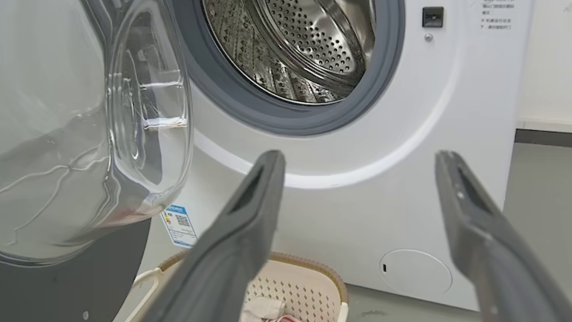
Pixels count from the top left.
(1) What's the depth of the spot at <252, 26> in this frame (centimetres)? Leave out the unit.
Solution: 88.1
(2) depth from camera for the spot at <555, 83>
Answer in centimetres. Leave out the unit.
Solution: 85.3
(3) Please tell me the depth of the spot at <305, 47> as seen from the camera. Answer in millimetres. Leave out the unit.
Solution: 897
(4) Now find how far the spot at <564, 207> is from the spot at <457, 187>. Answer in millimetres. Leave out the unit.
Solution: 879
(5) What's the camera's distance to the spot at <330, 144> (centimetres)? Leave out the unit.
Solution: 54.4
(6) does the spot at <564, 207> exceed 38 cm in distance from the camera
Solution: Yes
